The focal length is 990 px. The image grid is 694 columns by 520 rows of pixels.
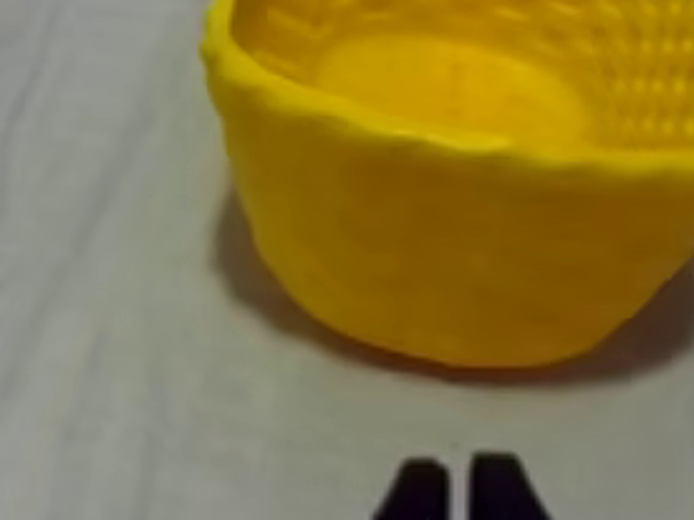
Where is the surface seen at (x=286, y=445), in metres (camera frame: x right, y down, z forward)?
(-0.020, 0.058, 0.307)

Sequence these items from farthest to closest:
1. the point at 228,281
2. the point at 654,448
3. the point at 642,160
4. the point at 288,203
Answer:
the point at 228,281, the point at 654,448, the point at 288,203, the point at 642,160

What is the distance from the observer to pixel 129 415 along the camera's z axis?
30.9 cm

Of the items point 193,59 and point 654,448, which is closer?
point 654,448

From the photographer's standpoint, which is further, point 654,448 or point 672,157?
point 654,448

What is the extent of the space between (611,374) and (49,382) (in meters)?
0.195

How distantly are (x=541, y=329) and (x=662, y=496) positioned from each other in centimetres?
6.9

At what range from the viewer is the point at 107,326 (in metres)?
0.332

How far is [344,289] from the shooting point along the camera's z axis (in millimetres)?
308

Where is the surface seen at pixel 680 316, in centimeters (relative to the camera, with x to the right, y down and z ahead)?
(12.7, 2.1, 36.1)

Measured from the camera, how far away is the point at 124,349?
32.7cm

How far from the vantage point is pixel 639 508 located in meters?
0.300

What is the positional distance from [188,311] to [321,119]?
0.373 feet

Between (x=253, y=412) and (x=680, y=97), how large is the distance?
204 mm

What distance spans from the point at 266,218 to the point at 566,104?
0.638 ft

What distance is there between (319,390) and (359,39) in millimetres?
195

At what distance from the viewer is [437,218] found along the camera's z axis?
10.57 inches

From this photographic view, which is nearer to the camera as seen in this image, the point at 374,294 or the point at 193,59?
the point at 374,294

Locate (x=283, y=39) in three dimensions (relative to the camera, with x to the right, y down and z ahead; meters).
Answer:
(-0.027, -0.089, 0.390)

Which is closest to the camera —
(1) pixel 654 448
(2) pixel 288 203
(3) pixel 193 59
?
(2) pixel 288 203

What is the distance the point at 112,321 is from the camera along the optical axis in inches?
13.19

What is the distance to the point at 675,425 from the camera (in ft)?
1.066

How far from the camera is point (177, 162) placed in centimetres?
39.4
